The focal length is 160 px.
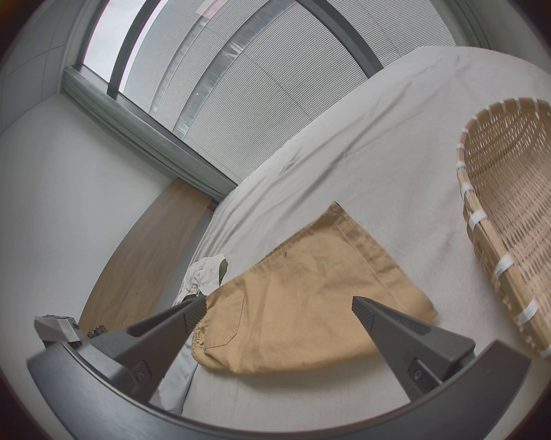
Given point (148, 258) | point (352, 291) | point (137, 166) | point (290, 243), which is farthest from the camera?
point (137, 166)

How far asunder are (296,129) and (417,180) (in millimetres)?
1030

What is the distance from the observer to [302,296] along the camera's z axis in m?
0.218

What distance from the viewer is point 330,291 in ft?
0.626

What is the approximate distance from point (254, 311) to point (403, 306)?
0.237 metres

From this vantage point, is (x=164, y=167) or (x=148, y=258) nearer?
(x=148, y=258)

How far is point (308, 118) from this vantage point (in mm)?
960

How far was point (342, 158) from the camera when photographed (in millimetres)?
362

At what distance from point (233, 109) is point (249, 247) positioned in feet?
3.392

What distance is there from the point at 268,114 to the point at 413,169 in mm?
1060

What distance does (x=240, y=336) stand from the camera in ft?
0.761

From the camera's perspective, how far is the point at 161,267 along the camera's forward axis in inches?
34.25

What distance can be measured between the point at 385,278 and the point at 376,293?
2.0 centimetres

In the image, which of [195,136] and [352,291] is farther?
[195,136]

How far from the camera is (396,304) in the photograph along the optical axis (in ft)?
0.395

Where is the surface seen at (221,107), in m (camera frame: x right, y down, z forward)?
(-0.398, -0.818, 0.966)

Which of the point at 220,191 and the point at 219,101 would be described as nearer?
the point at 219,101

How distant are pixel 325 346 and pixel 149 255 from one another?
1.145 m

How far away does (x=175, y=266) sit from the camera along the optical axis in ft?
3.161

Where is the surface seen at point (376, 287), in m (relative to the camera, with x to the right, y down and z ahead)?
(0.115, 0.078, 0.152)

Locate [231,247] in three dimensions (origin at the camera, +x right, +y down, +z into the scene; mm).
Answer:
(-165, 104, 579)

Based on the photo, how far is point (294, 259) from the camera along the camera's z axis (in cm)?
28.6

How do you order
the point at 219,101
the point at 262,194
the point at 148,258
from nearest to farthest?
the point at 262,194 → the point at 148,258 → the point at 219,101
